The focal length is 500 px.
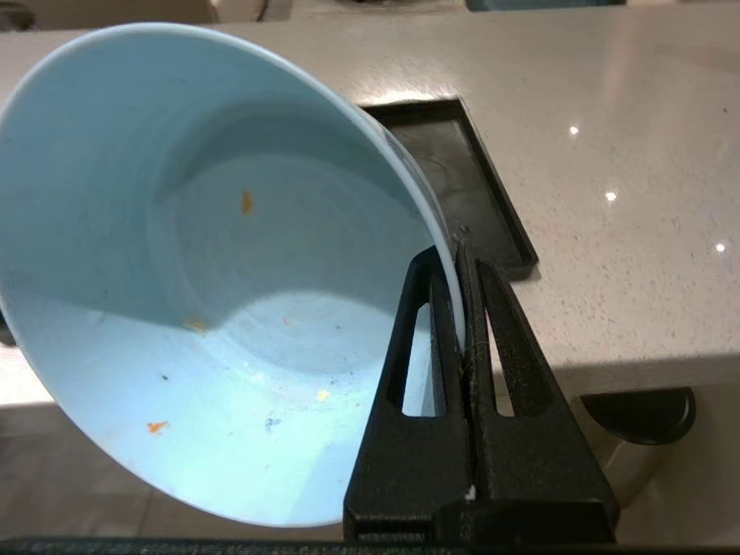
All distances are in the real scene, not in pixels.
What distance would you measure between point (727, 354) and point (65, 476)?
1327mm

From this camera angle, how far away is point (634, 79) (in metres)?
0.549

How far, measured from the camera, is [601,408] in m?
0.830

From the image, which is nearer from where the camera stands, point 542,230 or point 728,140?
point 542,230

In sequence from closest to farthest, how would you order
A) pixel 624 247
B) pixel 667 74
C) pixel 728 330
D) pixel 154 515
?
pixel 728 330 → pixel 624 247 → pixel 667 74 → pixel 154 515

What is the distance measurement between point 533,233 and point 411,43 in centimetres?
38.5

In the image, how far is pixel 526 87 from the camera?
0.545 meters

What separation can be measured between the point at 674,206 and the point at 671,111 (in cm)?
16.6

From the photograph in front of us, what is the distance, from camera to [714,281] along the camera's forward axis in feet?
1.092

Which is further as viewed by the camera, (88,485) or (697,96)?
(88,485)

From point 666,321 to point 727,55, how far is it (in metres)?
0.474

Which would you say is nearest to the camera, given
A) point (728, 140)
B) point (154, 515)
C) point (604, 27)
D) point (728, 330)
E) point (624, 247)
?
point (728, 330)

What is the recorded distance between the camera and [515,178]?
1.410 feet

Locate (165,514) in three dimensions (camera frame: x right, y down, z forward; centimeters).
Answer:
(-43.3, 50.5, 109.3)

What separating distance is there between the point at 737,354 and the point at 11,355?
46.1cm

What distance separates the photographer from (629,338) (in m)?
0.306

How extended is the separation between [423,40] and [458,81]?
126 mm

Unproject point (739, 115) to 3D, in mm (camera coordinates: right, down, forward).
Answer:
(383, -169, 481)

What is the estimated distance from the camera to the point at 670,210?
387 mm

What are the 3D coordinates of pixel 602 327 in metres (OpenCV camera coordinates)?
(0.152, 0.033, 0.314)

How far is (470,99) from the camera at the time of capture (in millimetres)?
532

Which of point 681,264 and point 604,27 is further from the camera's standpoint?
point 604,27

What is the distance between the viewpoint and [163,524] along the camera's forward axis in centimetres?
107.5
